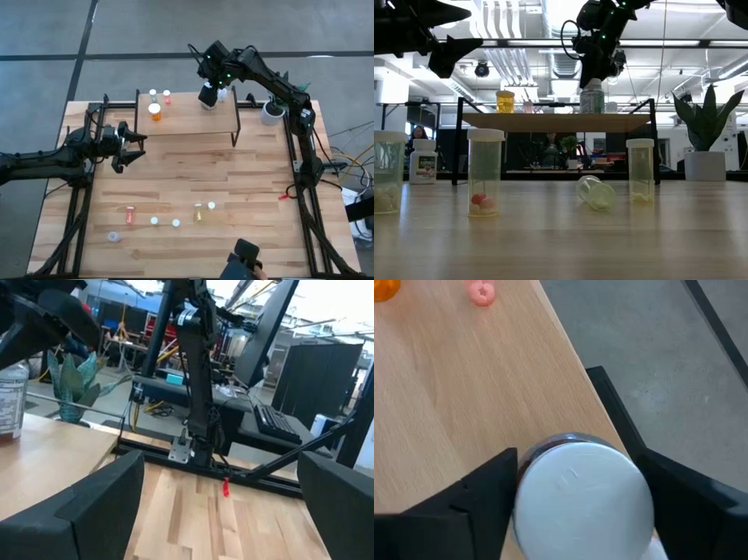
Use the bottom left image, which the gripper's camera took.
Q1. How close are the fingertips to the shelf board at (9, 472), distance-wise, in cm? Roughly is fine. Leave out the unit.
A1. 26

